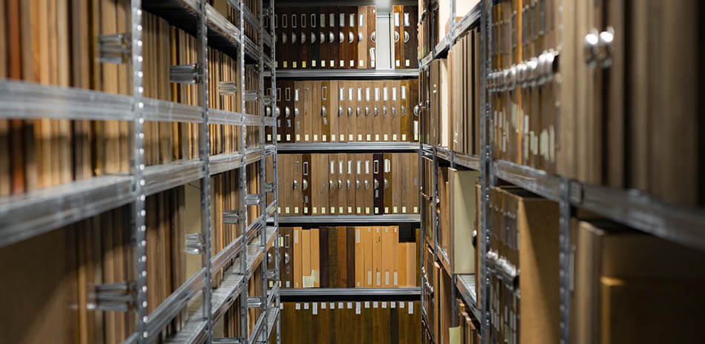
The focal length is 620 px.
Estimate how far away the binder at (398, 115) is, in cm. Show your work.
Edges: (399, 83), (399, 141)
Real span ≈ 37.4 cm
Span in pixels = 141 − 83 = 58 px
Depth = focal length × real span ÷ span in pixels = 620 × 37.4 ÷ 58 = 399.8 cm
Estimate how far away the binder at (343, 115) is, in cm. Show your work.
Edges: (343, 83), (341, 141)
Real span ≈ 37.3 cm
Span in pixels = √((343 − 341)² + (141 − 83)²) = 58 px
Depth = focal length × real span ÷ span in pixels = 620 × 37.3 ÷ 58 = 398.7 cm
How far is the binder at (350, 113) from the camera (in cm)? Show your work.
Edges: (349, 86), (351, 141)
Real span ≈ 35.1 cm
Span in pixels = √((351 − 349)² + (141 − 86)²) = 55 px
Depth = focal length × real span ÷ span in pixels = 620 × 35.1 ÷ 55 = 395.7 cm
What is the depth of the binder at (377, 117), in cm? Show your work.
Edges: (376, 86), (376, 141)
Real span ≈ 34.9 cm
Span in pixels = 141 − 86 = 55 px
Depth = focal length × real span ÷ span in pixels = 620 × 34.9 ÷ 55 = 393.4 cm
